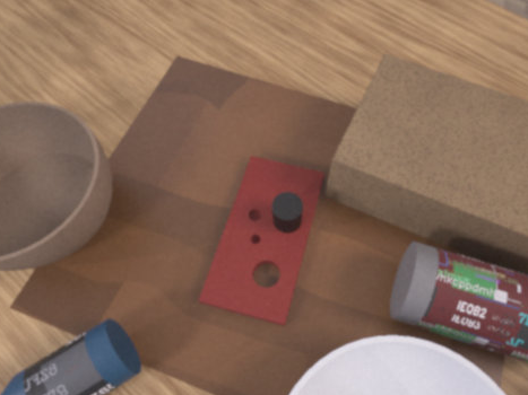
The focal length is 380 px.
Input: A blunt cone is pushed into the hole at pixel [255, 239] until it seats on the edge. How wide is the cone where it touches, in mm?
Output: 9
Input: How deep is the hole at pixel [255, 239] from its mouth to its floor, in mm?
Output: 7
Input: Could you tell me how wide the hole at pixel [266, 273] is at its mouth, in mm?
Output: 23
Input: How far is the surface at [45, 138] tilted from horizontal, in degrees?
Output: 68
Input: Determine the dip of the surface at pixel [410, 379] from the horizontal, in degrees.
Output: 45
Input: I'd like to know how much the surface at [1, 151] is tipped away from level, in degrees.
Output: 69
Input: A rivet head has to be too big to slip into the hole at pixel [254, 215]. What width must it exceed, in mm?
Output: 11
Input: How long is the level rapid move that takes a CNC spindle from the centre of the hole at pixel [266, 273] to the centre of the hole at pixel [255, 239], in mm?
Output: 31
